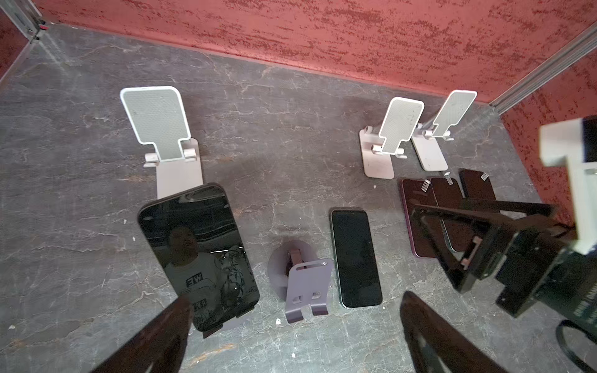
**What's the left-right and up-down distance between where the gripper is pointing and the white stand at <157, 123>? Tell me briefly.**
That's 7.2 in to the left and 1.2 in up.

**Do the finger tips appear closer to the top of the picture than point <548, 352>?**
Yes.

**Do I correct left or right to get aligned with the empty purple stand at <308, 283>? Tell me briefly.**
Right, I think.

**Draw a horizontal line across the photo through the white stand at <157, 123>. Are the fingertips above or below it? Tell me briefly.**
The fingertips appear below the white stand at <157, 123> in the photo.

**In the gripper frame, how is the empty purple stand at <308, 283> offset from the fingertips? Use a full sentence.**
It's 0.6 in to the right, 5.4 in down and 4.8 in forward in the gripper's frame.

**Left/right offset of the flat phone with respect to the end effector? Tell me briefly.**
3.8 in to the right, more or less.

